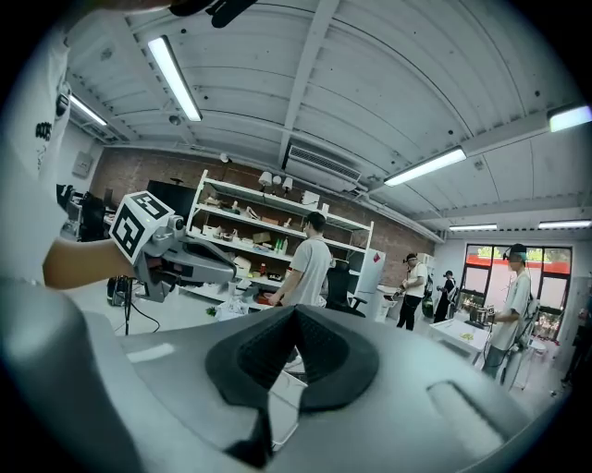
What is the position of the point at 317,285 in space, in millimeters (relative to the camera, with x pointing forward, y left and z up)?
(1118, -180, -412)

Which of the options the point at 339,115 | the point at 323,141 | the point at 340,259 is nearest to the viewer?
the point at 339,115

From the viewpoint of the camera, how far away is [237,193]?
88.46 inches

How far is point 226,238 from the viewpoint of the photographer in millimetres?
1986

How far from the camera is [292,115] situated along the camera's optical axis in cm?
134.3

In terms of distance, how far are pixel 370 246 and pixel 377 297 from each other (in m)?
1.19

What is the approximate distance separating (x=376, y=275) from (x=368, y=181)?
1.93 meters

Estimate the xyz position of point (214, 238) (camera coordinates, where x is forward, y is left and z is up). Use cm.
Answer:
(186.7, 119.6, -3.2)

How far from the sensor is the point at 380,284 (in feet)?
10.69

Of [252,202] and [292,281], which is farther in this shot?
[252,202]

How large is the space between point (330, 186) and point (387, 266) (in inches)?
100.91

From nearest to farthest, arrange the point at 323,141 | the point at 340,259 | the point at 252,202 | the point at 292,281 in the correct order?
the point at 292,281 < the point at 323,141 < the point at 252,202 < the point at 340,259

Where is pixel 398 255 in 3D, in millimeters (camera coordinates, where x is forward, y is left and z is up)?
(3355, -2833, -524)

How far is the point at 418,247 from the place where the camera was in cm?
357.2

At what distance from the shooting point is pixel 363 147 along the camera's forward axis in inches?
70.24

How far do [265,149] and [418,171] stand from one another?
2517 millimetres

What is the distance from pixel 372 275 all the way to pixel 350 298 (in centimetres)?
62.2

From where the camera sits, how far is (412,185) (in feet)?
7.17

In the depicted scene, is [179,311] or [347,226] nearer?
[179,311]

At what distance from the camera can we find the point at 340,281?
2.10 metres

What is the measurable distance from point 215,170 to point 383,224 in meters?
4.03

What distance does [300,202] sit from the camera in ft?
7.93

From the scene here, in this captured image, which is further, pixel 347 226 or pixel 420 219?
pixel 420 219
